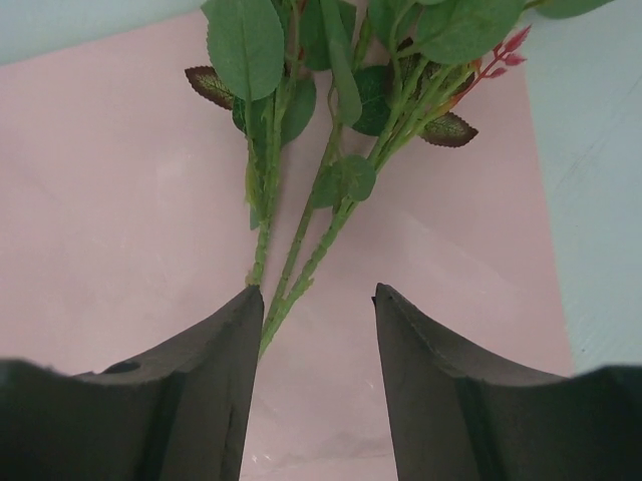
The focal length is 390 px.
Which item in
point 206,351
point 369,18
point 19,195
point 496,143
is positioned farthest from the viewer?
point 19,195

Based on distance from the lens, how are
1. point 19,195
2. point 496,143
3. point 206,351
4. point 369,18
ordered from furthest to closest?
point 19,195, point 496,143, point 369,18, point 206,351

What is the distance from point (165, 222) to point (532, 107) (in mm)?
208

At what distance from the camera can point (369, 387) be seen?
0.236 metres

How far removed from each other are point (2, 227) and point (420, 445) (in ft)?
0.864

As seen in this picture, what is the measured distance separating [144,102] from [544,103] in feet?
0.691

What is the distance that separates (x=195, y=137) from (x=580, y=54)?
0.203 metres

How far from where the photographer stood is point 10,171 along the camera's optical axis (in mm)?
223

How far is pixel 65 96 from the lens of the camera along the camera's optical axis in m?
0.213

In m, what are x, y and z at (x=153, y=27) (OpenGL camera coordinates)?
(-0.089, 0.115, -0.204)

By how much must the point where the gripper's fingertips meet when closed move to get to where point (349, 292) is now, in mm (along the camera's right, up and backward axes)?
(17, -9, -76)

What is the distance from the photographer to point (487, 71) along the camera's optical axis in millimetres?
188

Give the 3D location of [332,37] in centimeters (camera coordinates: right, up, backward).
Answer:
(0.5, 9.1, -17.0)

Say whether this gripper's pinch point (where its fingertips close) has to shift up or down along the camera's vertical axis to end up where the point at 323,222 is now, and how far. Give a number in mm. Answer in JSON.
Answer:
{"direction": "up", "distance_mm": 30}

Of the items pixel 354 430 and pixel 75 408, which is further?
pixel 354 430

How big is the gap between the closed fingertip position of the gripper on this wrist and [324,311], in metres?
0.082

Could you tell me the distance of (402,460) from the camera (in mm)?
100

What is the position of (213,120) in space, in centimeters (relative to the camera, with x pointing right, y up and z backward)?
(-5.9, 6.8, -21.1)

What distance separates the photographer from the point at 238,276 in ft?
0.745

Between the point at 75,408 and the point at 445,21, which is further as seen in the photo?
the point at 445,21

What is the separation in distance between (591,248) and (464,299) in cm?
7.3

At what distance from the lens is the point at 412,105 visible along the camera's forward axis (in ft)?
0.607

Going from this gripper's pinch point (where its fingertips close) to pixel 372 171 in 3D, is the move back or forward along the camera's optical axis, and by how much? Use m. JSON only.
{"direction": "forward", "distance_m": 0.031}

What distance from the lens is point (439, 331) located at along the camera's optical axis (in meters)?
0.097

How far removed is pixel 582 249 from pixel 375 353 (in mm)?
128

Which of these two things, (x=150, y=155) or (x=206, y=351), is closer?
(x=206, y=351)

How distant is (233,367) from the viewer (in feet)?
0.321
